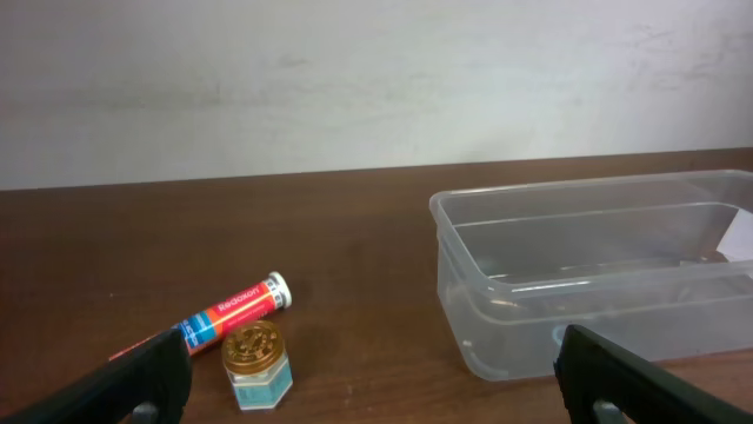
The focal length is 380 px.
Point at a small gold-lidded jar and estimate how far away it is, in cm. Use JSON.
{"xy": [254, 357], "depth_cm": 24.3}
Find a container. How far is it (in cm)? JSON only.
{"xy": [615, 254], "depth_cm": 38.7}
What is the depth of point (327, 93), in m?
0.56
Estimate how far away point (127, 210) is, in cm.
52.3
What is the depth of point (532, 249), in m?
0.37
